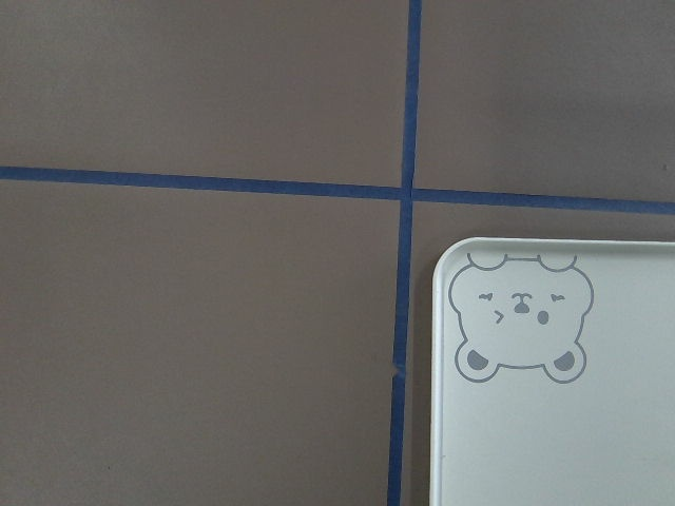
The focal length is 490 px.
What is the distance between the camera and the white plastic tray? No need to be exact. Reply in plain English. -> It's 377 millimetres away.
